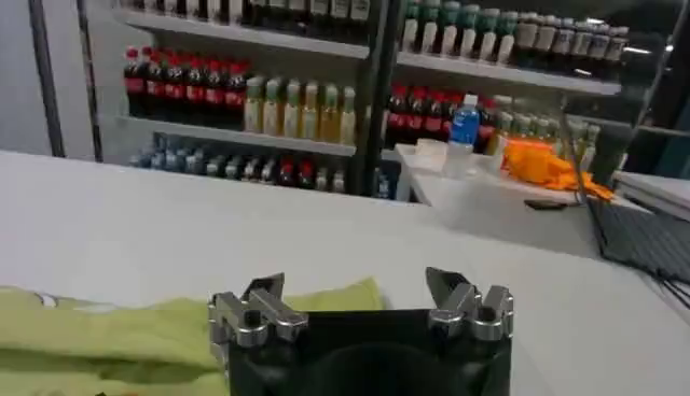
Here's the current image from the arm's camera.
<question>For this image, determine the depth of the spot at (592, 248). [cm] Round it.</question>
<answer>61 cm, roughly.</answer>
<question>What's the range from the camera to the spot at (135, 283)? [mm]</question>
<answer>I'd estimate 359 mm.</answer>
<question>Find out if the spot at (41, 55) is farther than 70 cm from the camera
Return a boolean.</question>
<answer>True</answer>
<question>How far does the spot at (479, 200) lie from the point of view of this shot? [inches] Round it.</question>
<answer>Depth: 31 in.</answer>
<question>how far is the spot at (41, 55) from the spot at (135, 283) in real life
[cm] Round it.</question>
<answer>Best guess: 210 cm.</answer>
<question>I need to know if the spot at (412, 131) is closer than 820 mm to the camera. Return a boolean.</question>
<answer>False</answer>
